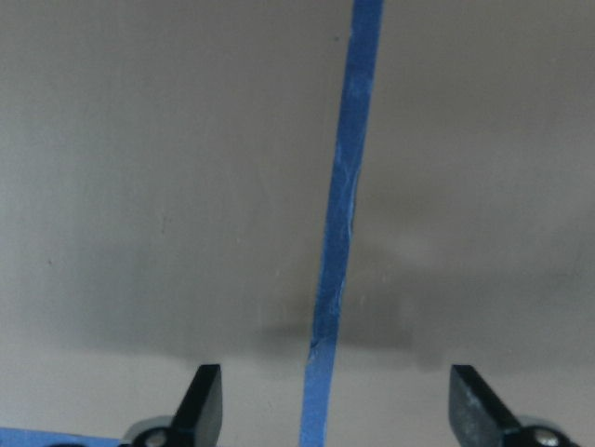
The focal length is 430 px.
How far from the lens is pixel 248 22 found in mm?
143

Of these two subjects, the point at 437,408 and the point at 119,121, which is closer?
the point at 119,121

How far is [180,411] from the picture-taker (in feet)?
0.387

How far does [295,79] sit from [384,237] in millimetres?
64

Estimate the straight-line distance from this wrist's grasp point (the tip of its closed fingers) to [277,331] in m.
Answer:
0.027

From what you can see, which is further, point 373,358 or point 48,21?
point 373,358

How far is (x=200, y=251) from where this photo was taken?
0.520 ft

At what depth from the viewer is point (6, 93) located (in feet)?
0.479

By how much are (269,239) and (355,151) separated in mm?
44

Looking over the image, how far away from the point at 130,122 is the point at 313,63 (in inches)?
2.60

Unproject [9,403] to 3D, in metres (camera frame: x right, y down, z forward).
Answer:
(-0.114, 0.070, 0.169)

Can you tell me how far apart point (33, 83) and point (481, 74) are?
15.3 centimetres

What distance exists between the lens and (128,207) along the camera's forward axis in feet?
0.508

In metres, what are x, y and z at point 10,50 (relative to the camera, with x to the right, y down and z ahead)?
(-0.097, -0.058, 0.144)

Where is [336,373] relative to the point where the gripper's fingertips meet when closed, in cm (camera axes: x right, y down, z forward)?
(0.2, 0.1, 0.9)

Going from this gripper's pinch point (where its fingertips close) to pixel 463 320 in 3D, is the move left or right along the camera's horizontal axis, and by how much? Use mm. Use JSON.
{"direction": "right", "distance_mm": 51}

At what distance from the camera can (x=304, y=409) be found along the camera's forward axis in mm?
172

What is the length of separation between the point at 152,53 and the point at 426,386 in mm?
160

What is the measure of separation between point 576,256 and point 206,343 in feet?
0.473

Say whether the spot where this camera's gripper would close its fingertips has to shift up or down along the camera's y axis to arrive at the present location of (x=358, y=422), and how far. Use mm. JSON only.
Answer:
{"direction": "down", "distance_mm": 22}

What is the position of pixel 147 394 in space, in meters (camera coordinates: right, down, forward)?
(-0.060, 0.066, 0.169)

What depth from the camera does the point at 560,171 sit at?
0.156 metres

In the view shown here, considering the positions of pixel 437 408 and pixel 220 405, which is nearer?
pixel 220 405

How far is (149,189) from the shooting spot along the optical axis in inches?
6.05

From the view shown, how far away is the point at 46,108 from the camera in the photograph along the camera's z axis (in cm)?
14.8
